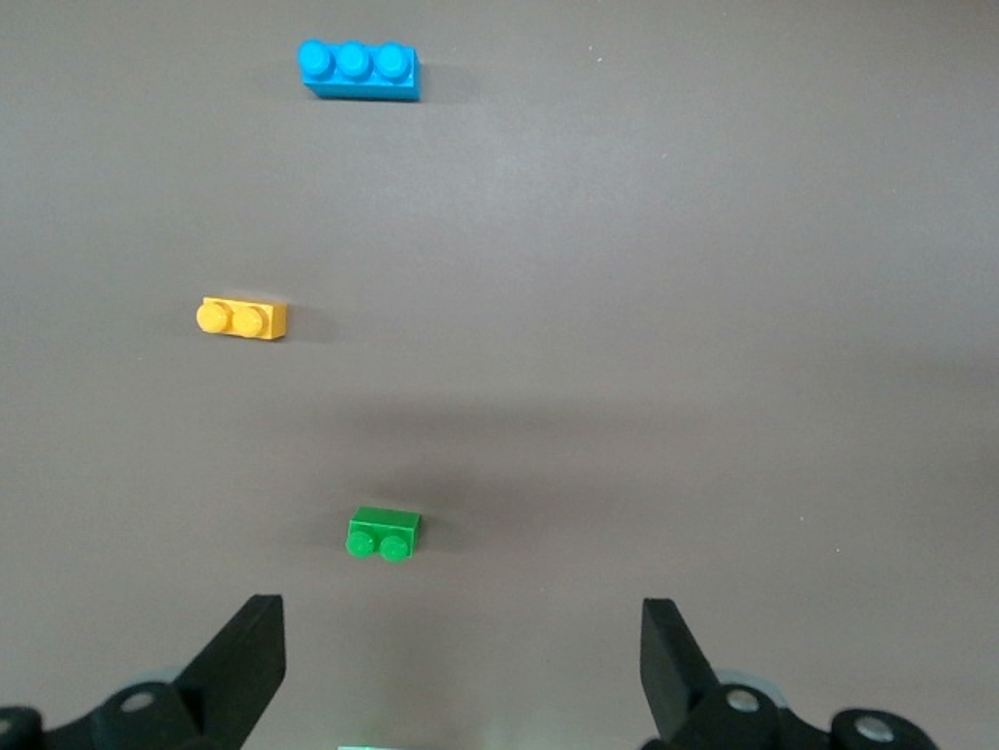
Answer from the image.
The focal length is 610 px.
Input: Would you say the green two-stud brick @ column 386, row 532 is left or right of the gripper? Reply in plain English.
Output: That's left.
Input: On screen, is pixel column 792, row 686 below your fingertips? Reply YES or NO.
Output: YES.
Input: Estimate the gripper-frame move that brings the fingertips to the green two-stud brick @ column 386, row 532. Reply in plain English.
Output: Measured from the fingertips in the gripper's own frame, the green two-stud brick @ column 386, row 532 lies 4.1 in to the left, 4.6 in down and 16.0 in forward.
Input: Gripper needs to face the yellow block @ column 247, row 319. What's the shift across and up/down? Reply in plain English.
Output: Approximately 8.5 in to the left and 3.3 in up.
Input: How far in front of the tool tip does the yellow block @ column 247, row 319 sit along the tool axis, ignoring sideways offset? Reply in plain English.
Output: 14.8 in.
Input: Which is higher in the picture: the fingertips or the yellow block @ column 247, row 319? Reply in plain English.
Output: In the picture, the yellow block @ column 247, row 319 appears higher than the fingertips.
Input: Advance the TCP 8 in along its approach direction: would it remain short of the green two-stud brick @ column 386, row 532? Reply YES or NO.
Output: YES.
